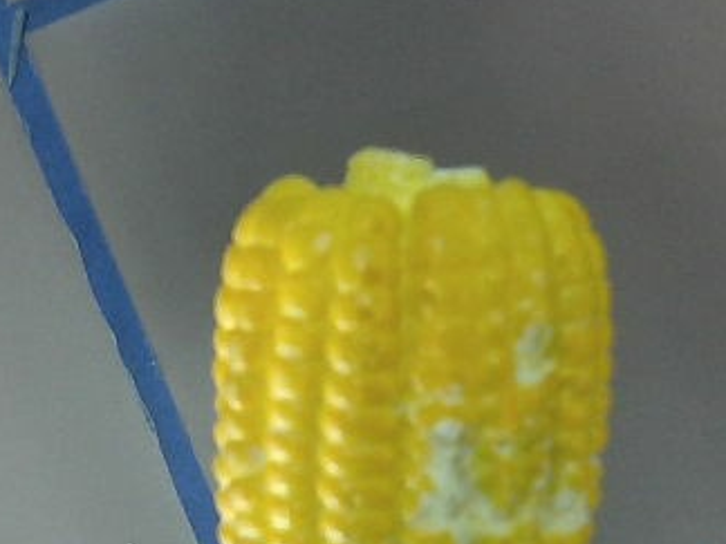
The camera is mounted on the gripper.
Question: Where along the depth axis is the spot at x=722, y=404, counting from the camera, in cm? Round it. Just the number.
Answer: 33

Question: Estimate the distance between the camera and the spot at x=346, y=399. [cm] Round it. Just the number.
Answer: 12

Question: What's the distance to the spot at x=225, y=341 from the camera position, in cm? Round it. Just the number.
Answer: 13

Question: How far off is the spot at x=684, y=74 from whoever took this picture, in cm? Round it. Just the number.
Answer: 32

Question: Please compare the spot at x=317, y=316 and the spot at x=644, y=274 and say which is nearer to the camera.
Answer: spot at x=317, y=316

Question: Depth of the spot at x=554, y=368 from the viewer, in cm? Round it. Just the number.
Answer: 12

